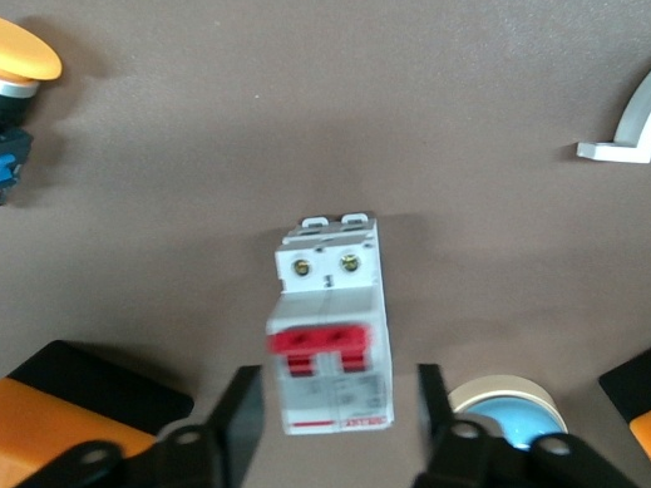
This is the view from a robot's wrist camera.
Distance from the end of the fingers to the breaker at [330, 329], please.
approx 22mm
